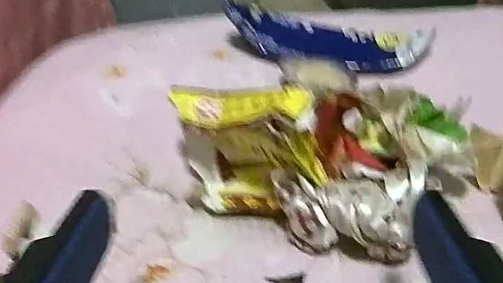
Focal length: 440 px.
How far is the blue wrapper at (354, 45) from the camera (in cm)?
28.9
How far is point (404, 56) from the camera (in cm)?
27.4
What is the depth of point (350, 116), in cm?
19.1
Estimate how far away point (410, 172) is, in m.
0.16
